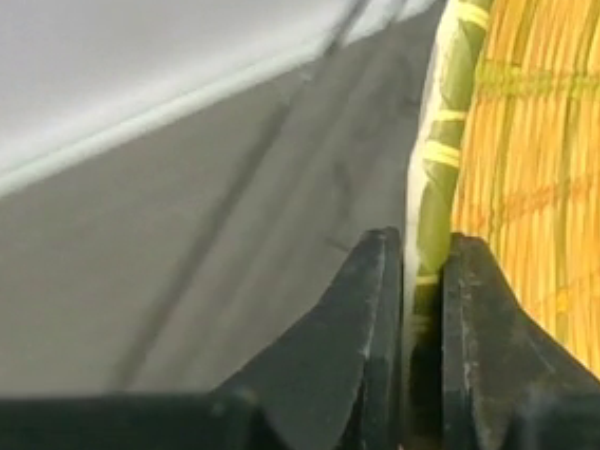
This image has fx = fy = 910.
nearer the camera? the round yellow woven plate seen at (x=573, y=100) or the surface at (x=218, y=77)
round yellow woven plate seen at (x=573, y=100)

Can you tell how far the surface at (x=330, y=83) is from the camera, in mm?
615

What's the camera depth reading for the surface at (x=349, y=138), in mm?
591

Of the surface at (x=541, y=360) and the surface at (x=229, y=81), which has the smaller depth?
surface at (x=541, y=360)

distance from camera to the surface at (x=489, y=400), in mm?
81

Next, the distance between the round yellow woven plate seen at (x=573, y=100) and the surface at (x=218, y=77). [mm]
434

